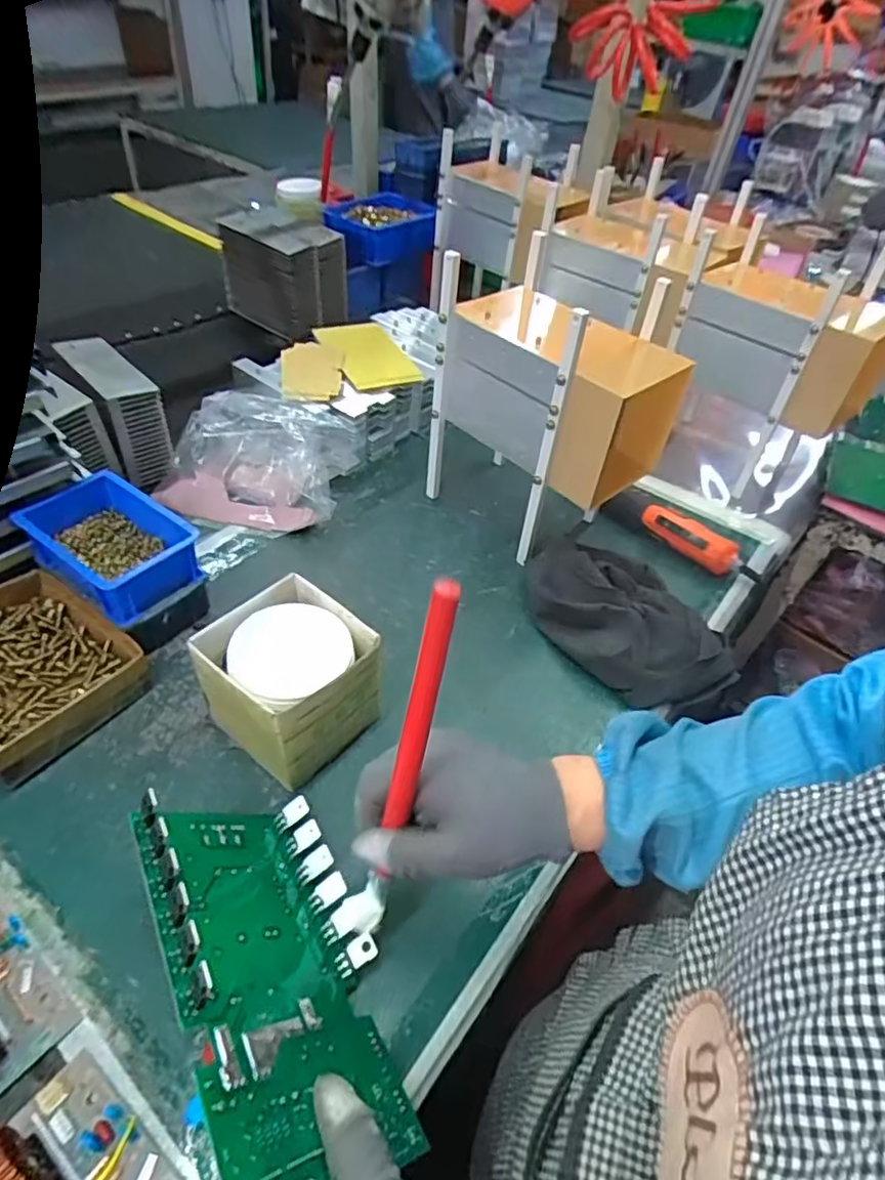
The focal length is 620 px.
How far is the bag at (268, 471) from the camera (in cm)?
75.9
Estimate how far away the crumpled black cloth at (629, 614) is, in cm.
63.8
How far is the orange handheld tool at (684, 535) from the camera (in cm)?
73.8
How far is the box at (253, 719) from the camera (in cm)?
50.6
